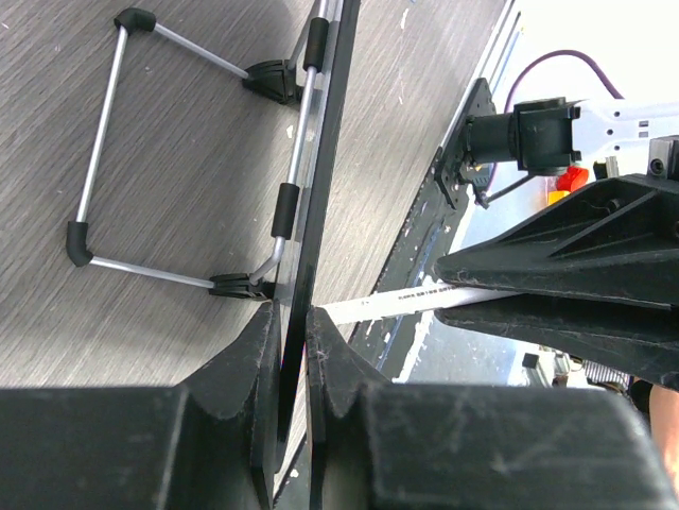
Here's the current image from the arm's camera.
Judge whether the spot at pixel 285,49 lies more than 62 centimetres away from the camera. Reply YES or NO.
NO

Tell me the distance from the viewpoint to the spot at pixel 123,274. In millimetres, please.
273

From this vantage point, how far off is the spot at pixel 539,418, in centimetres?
3.4

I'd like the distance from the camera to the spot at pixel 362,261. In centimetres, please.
47.5

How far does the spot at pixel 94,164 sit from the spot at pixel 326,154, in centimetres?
17.7

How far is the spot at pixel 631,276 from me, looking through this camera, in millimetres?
146

